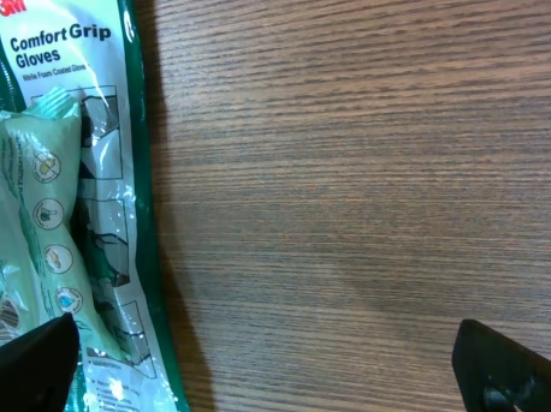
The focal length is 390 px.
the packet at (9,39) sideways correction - 11.2 cm left.
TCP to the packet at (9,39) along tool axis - 10.7 cm.
